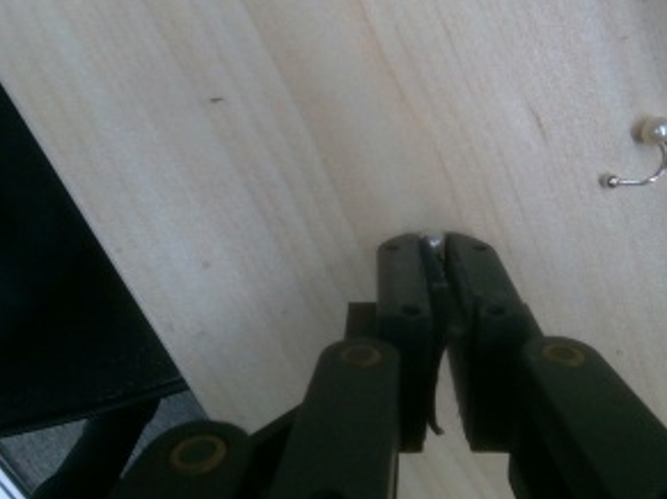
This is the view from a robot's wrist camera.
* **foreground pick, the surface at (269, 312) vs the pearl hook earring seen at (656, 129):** pearl hook earring seen at (656, 129)
